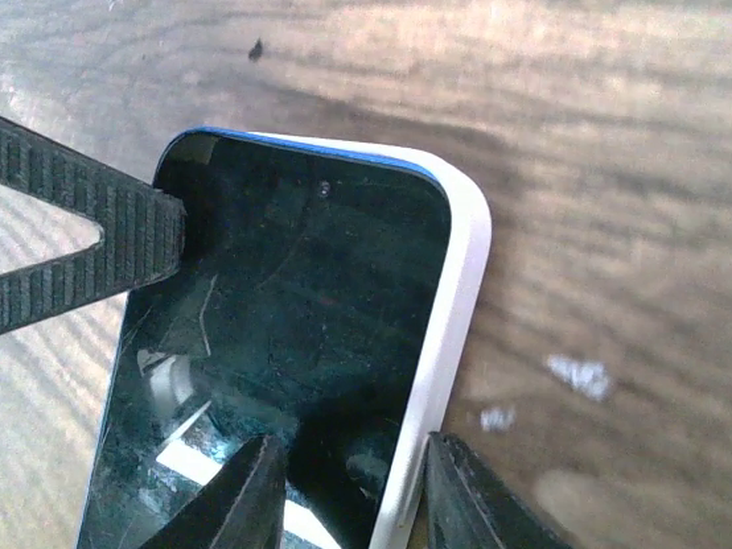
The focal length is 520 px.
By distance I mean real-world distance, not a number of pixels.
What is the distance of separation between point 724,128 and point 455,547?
0.07 meters

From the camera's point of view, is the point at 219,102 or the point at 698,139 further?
the point at 219,102

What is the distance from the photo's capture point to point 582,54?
9.2 centimetres

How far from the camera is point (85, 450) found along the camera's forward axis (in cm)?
16.6

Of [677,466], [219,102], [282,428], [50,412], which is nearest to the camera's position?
[677,466]

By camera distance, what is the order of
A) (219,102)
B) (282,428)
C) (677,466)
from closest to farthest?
(677,466)
(282,428)
(219,102)

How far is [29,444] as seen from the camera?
0.614 feet

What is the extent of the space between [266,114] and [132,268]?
0.06 m

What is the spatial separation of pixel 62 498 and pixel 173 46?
0.16 metres

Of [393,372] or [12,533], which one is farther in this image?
[12,533]

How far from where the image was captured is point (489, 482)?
7.3 cm

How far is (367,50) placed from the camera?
0.387ft

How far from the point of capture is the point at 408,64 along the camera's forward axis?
0.11m

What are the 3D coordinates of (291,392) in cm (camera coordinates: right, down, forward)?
(-1.5, 2.3, 10.0)

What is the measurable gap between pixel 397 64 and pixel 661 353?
0.08 m

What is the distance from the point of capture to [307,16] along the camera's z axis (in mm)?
129

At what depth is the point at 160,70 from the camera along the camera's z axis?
0.16m

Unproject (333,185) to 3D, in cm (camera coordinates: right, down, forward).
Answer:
(-0.6, -1.7, 9.8)

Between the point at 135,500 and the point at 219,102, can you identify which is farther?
the point at 219,102

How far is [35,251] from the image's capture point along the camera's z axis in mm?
198

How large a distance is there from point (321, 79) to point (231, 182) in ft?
0.12

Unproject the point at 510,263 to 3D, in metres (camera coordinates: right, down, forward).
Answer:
(0.026, -0.002, 0.096)
